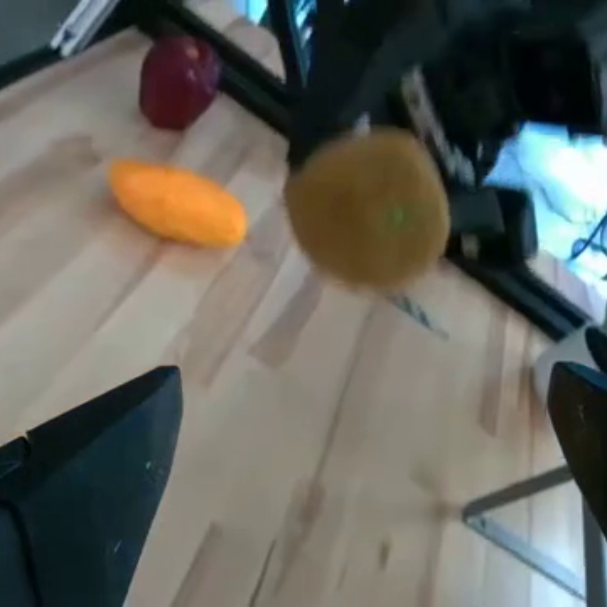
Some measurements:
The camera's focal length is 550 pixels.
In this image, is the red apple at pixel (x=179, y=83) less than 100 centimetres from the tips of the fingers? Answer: Yes
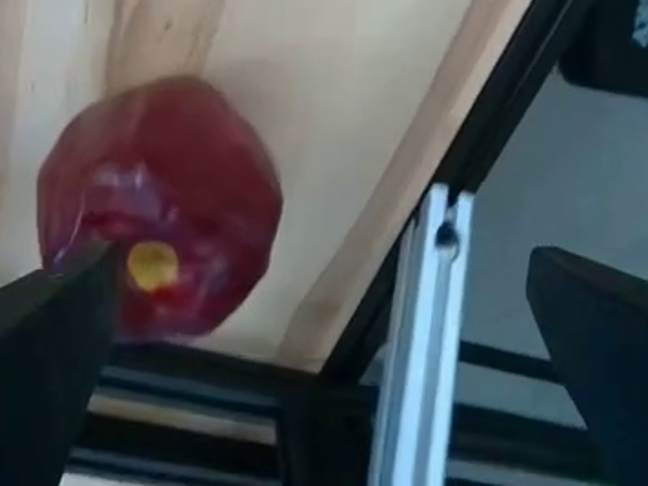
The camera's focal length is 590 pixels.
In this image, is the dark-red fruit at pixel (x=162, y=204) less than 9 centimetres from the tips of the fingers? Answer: Yes
